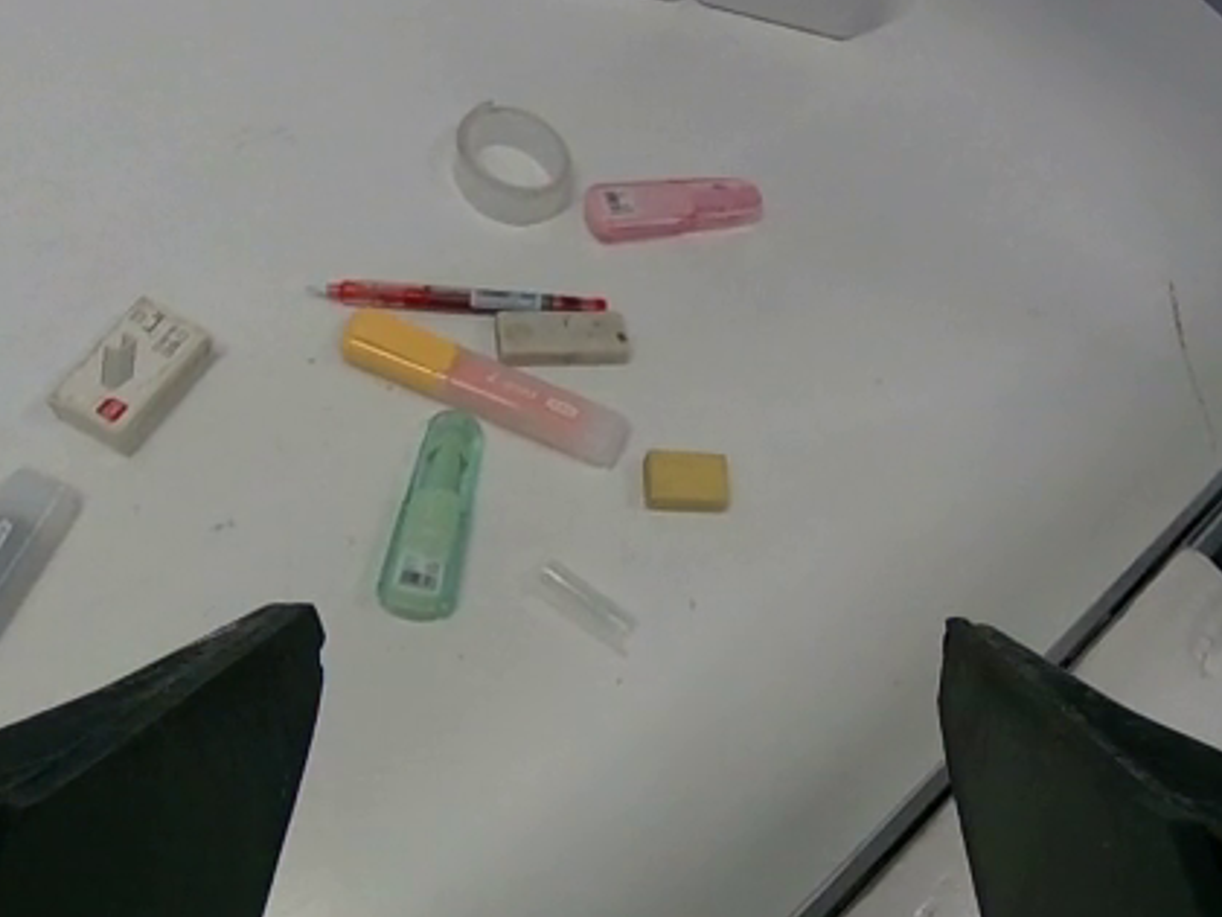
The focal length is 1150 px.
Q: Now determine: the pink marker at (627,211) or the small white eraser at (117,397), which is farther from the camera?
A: The pink marker.
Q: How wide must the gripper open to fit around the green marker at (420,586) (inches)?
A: 1.0 inches.
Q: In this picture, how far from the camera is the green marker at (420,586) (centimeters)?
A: 40.9 centimeters.
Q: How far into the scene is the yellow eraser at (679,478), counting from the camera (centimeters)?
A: 45.8 centimeters.
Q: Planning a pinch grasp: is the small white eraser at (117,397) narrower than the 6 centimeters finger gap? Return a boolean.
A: True
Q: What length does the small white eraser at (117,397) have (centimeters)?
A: 5.6 centimeters.
